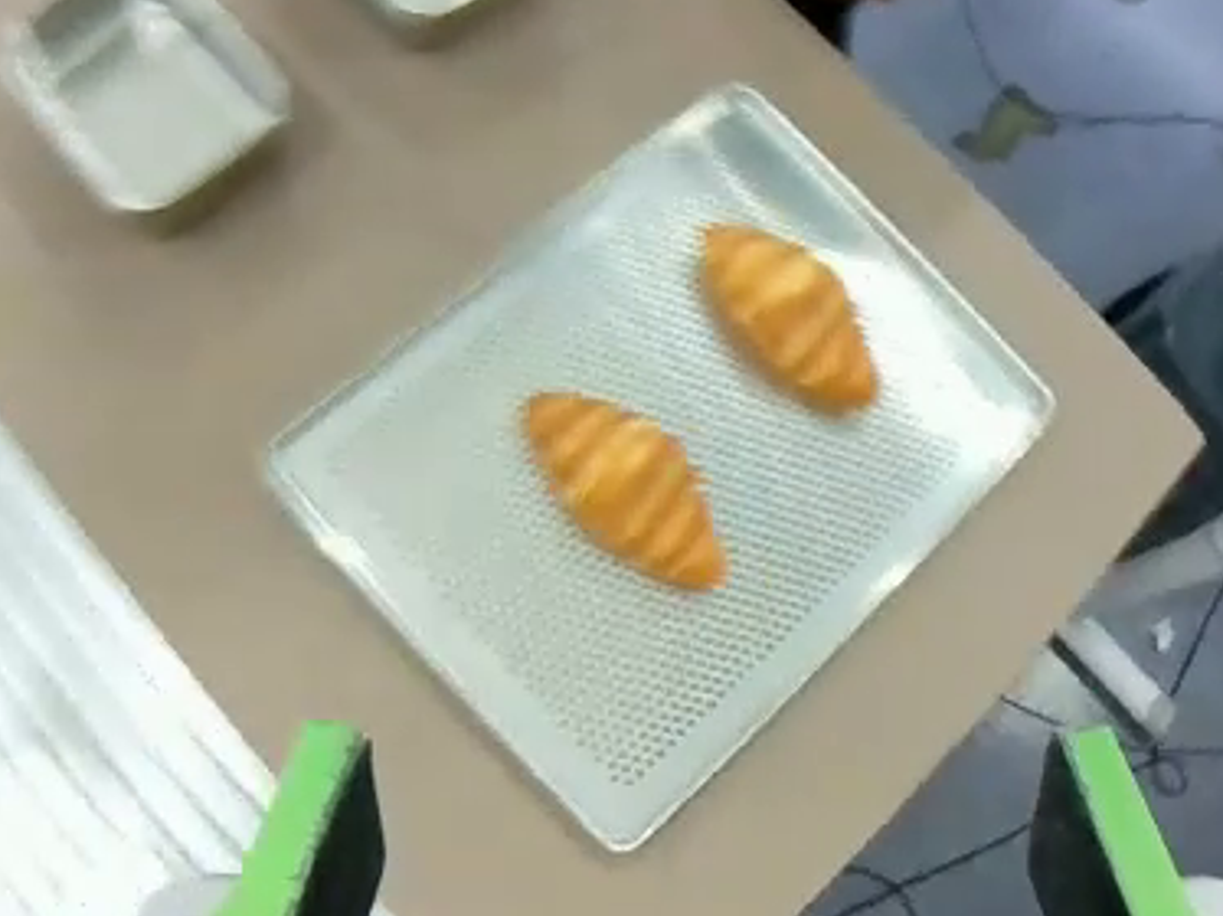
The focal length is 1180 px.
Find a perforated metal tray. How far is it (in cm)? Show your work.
Pixel: (649, 691)
Edge pixels: (495, 273), (846, 639)
Apparent size = sqrt((846 - 495)**2 + (639 - 273)**2) = 507 px
True size ~ 30.4 cm
Distance = focal length * true size / apparent size = 1180 * 30.4 / 507 = 70.8 cm
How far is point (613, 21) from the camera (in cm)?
78.4
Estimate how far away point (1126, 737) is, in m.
1.664
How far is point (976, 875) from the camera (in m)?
1.560
